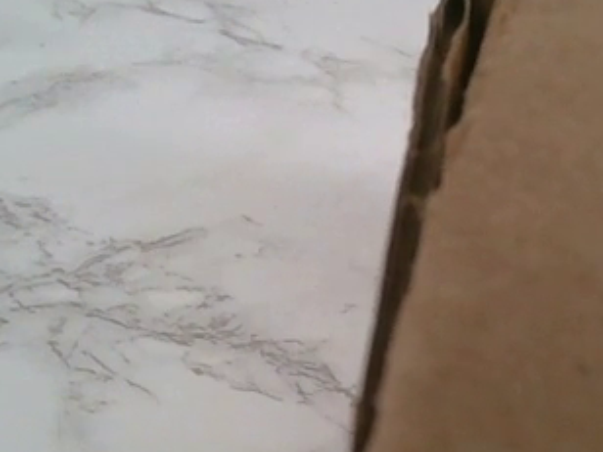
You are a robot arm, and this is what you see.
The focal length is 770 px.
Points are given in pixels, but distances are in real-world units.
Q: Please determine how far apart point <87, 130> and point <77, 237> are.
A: Best guess: 0.057 meters.
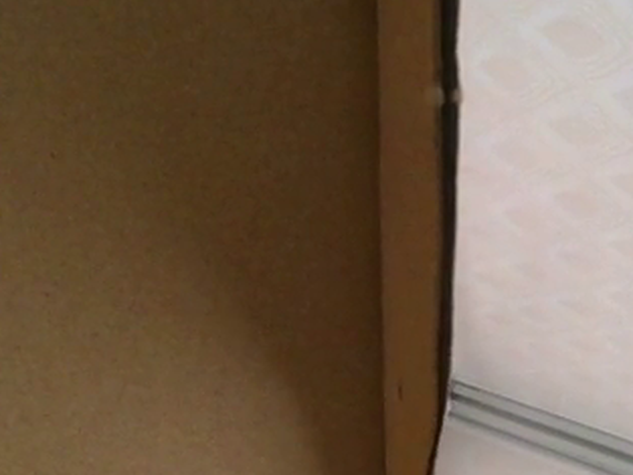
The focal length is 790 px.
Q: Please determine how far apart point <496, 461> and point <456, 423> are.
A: Best guess: 0.058 meters.
